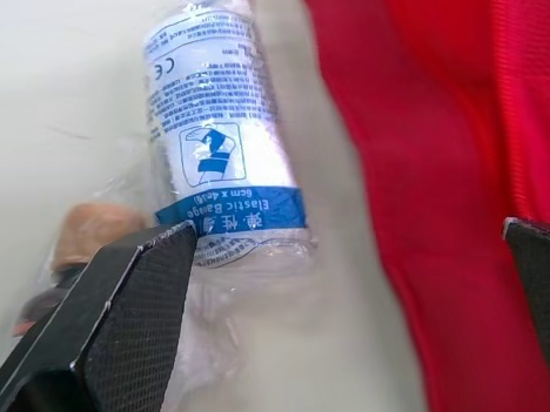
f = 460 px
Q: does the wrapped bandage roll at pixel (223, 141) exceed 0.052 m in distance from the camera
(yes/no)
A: Yes
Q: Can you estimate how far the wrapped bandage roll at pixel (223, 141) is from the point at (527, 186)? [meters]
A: About 0.078 m
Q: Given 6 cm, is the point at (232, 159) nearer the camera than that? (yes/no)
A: No
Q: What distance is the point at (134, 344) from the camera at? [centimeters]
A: About 6.8 cm
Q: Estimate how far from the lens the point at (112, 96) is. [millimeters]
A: About 135 mm
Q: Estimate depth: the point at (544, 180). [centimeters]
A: About 11.6 cm
